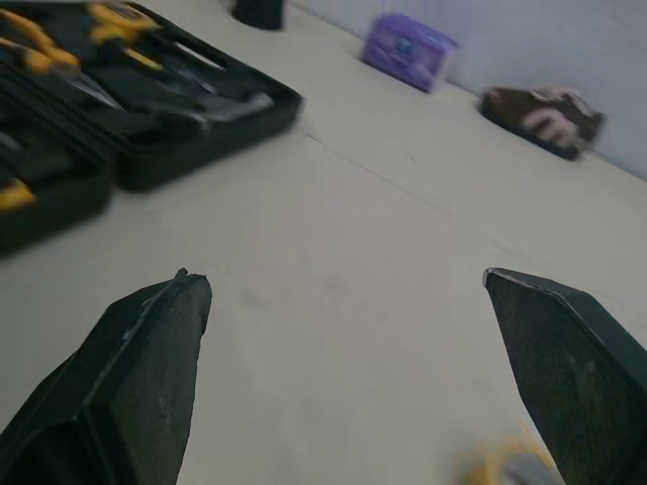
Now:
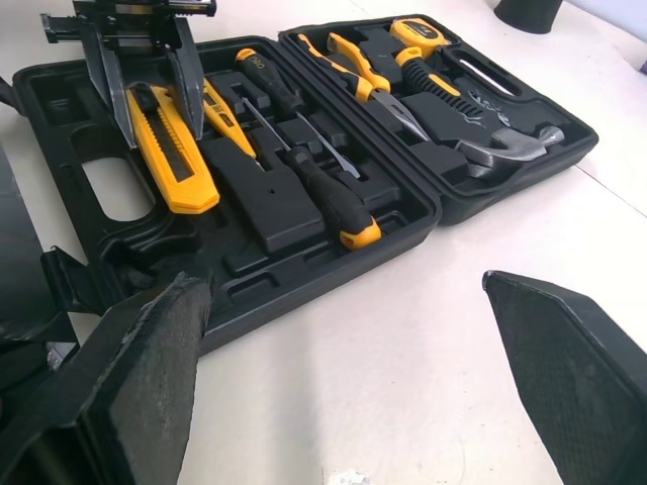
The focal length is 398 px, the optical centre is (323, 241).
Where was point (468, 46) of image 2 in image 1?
[180, 30]
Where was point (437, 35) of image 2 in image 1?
[142, 18]
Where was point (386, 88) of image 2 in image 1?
[71, 63]
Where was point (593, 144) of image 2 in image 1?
[297, 104]
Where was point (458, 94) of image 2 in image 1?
[160, 67]
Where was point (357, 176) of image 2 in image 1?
[14, 146]
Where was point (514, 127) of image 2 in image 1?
[219, 94]
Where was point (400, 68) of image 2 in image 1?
[95, 46]
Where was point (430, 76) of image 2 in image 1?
[126, 51]
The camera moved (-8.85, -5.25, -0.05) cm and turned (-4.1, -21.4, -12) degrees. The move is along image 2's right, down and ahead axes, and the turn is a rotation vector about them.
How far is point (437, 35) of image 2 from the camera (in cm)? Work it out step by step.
Same point in image 1: (142, 18)
Lens distortion: small
Without the rotation = (142, 18) rotated by (4.1, 21.4, 12) degrees = (347, -20)
Parallax in x = 347 − 437 = -90 px
Pixels from centre = 347 − 323 = 24 px
Depth = (focal length × move right − pixels from centre × move ahead) / parallax = (398 × (-8.85) − 24 × (-0.05)) / (-90) = (-3522.3 − (-1.2)) / (-90) = -3521.1 / (-90) = 39.1 cm
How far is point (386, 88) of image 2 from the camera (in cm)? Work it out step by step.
Same point in image 1: (71, 63)
Lens distortion: small
Without the rotation = (71, 63) rotated by (4.1, 21.4, 12) degrees = (279, 23)
Parallax in x = 279 − 386 = -107 px
Pixels from centre = 279 − 323 = -44 px
Depth = (focal length × move right − pixels from centre × move ahead) / parallax = (398 × (-8.85) − (-44) × (-0.05)) / (-107) = (-3522.3 − 2.2) / (-107) = -3524.5 / (-107) = 32.9 cm
